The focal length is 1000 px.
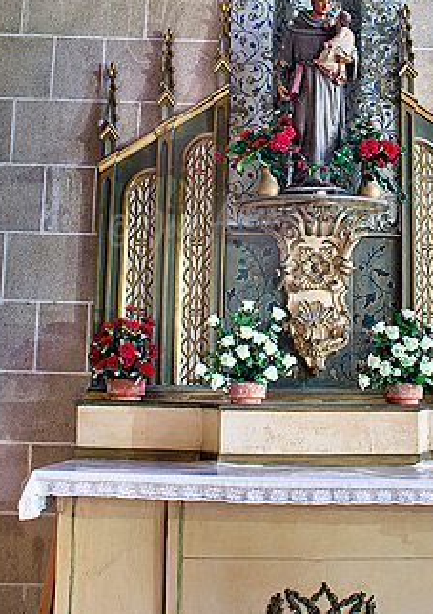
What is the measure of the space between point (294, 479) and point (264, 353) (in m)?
1.02

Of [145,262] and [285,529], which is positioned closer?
[285,529]

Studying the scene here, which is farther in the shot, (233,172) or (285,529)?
(233,172)

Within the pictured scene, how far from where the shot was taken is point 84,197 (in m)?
6.28

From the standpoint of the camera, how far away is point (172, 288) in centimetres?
611

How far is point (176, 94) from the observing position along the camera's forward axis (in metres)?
6.27

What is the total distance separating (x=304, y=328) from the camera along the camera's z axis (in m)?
5.92

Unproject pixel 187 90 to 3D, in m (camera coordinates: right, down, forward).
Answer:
(-0.19, -1.37, 6.26)

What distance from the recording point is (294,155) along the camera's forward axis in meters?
5.77

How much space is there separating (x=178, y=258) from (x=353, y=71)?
1.60 m

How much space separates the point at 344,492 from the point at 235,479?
506 millimetres

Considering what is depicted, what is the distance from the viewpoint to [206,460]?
5677mm

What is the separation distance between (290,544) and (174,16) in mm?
3326

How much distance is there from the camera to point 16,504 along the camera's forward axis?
6254 millimetres

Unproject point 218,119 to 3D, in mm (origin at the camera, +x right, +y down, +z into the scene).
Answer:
(6, -1167, 6167)

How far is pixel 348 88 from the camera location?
608 centimetres

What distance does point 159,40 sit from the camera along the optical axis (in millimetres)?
6276

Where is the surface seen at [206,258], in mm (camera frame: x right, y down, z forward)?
(-57, -298, 6139)

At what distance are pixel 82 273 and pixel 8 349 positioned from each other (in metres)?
0.63

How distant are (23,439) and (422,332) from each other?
2.46 metres
